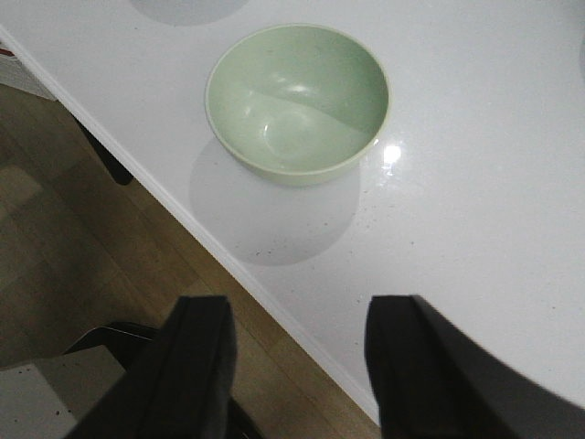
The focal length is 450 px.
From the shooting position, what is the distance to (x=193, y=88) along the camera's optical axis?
1.311 feet

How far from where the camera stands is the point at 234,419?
0.963 m

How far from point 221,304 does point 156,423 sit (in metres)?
0.034

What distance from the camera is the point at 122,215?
1.180 meters

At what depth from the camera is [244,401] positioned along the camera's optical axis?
3.216 ft

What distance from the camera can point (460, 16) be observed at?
43.4 centimetres

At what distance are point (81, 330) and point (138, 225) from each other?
0.281 metres

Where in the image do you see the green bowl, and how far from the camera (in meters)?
[298,99], 0.374 meters

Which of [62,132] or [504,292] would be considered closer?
[504,292]

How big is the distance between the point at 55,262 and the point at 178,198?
3.056 ft

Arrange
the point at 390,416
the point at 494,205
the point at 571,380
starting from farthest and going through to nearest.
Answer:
the point at 494,205, the point at 571,380, the point at 390,416

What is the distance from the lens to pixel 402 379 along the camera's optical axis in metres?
0.082

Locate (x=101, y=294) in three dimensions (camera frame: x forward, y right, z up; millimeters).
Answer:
(1096, -456, -206)

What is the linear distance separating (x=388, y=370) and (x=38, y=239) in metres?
1.257

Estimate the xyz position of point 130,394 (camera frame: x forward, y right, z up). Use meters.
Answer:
(0.076, -0.027, -0.031)

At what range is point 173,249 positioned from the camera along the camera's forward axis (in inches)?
44.92

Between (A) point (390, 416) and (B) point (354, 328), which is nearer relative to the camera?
(A) point (390, 416)

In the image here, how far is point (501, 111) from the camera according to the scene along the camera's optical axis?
1.275 feet
